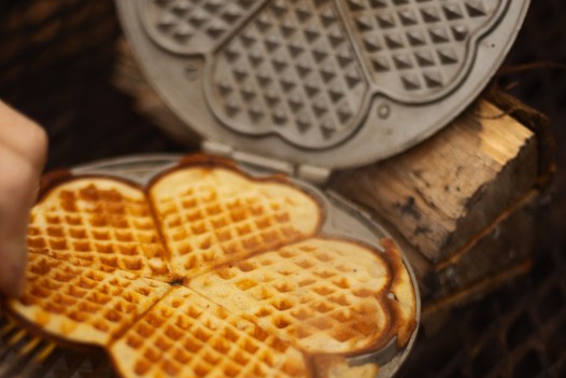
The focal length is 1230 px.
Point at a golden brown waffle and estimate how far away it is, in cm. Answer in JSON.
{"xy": [216, 295], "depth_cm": 52.4}
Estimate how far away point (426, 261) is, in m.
0.595
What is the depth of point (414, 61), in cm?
58.6
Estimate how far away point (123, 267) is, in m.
0.540
